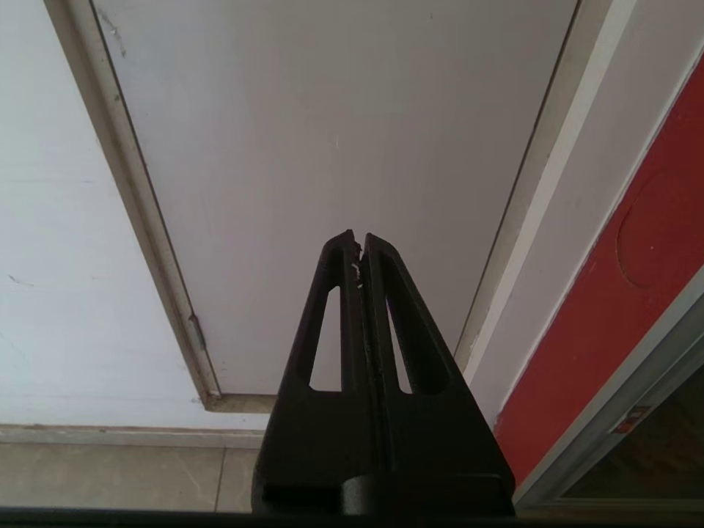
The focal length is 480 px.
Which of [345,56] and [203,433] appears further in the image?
[203,433]

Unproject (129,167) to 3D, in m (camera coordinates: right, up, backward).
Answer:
(-0.292, 0.127, -0.606)

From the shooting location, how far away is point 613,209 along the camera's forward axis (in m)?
0.631

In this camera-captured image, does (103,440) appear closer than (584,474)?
No

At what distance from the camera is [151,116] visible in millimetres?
557

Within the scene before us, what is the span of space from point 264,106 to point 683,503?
3.428ft

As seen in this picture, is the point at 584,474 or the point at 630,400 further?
the point at 584,474

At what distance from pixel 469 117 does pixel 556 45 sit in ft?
0.367

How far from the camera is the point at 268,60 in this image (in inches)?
20.38

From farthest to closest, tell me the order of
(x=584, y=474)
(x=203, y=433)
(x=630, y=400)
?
(x=203, y=433) → (x=584, y=474) → (x=630, y=400)

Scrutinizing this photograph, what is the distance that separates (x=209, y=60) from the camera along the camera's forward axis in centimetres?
51.5

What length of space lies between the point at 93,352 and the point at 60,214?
0.339 m

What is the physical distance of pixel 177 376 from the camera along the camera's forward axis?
915 millimetres

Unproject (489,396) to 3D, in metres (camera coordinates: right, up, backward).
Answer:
(0.278, -0.267, -0.972)

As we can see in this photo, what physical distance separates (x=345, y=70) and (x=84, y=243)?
1.447 feet

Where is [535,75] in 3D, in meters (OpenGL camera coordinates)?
(0.204, 0.210, -0.543)

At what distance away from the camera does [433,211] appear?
675 millimetres

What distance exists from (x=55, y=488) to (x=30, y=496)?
5.7cm

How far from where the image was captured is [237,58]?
1.689 ft

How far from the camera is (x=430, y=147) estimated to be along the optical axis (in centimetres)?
60.2

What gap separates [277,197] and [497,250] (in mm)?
339

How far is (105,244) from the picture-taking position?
66.3cm

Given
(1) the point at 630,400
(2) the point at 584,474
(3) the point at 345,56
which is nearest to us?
(3) the point at 345,56
